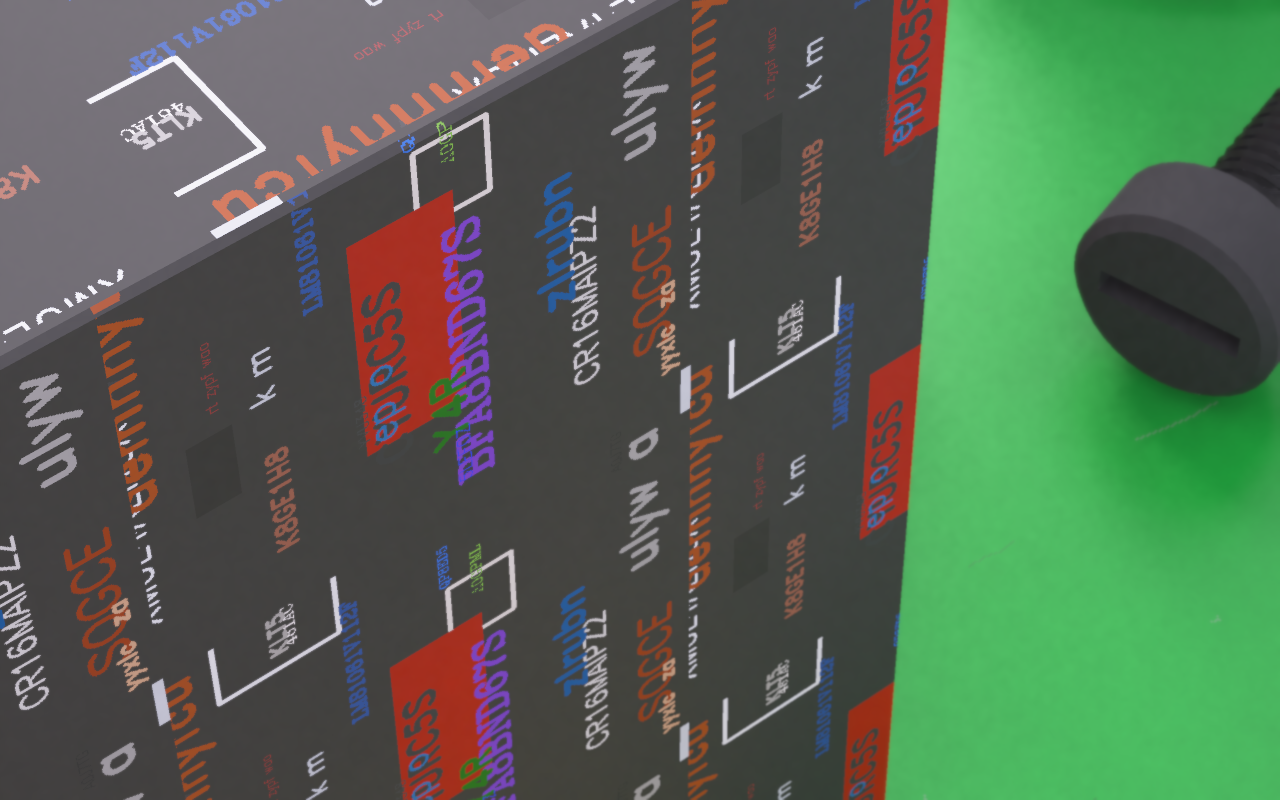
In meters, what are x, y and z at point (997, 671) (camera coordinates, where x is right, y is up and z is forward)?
(0.056, -0.043, 0.571)

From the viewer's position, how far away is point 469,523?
1.314 feet

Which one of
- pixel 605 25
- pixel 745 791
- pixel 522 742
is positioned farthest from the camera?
pixel 745 791

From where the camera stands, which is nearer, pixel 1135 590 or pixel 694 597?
pixel 694 597

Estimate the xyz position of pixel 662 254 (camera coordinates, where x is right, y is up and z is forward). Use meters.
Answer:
(0.002, 0.016, 0.391)

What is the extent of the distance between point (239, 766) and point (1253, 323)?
9.27 inches

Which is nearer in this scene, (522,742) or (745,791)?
(522,742)

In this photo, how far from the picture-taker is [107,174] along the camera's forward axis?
348 mm

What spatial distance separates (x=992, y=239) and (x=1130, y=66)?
50 mm

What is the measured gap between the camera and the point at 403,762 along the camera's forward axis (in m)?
0.424

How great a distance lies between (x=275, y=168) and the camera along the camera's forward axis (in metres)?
0.348

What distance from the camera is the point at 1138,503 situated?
592mm

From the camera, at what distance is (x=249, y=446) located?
1.199ft

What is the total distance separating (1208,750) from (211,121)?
25.8 cm

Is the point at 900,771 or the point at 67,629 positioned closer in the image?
the point at 67,629

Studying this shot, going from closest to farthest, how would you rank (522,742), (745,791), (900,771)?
(522,742), (745,791), (900,771)

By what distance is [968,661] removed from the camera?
0.572 metres

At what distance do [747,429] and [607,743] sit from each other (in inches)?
1.99

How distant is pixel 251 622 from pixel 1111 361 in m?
0.258

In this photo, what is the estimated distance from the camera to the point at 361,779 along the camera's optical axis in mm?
420

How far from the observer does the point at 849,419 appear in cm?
44.0

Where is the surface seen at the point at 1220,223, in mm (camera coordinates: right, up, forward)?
(93, 28, 581)

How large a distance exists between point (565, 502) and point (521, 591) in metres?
0.013
